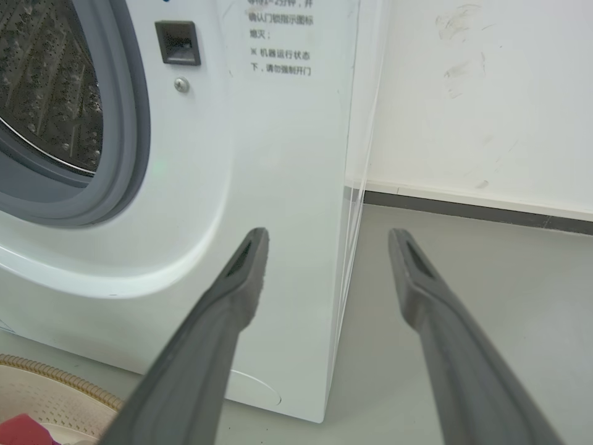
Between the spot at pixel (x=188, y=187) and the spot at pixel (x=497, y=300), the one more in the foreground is the spot at pixel (x=188, y=187).
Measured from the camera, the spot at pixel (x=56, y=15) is 546 millimetres away.
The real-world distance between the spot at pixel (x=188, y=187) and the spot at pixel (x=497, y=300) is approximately 647 millimetres.
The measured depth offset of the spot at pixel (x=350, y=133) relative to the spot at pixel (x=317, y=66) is 22 millimetres.
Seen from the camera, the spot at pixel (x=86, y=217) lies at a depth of 294 millimetres.
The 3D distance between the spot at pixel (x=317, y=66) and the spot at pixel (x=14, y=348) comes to 719 millimetres.
